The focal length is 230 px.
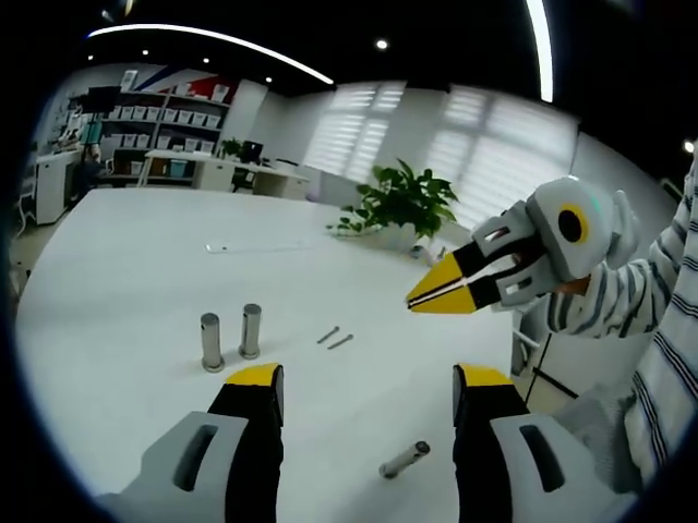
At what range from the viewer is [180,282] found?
274 mm

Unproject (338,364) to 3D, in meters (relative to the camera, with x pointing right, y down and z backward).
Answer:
(-0.032, 0.123, -0.275)

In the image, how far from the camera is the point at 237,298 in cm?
31.2

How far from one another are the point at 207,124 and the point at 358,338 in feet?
16.972

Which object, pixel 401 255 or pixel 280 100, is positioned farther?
pixel 280 100

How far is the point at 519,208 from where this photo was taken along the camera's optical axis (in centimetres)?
15.7

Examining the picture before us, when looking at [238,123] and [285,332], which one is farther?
[238,123]

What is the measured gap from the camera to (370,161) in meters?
3.025

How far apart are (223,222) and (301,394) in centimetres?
53.6

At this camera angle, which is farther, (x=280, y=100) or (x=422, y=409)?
(x=280, y=100)

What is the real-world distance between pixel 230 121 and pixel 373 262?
16.803ft

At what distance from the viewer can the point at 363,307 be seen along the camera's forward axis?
0.430 m

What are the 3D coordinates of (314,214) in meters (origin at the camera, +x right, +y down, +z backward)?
(-0.230, -0.249, -1.044)

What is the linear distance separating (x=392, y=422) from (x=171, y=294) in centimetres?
33.5

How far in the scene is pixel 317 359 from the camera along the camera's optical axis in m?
0.271

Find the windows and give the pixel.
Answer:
[480,135]

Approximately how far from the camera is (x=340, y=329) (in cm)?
34.5

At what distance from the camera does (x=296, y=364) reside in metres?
0.249
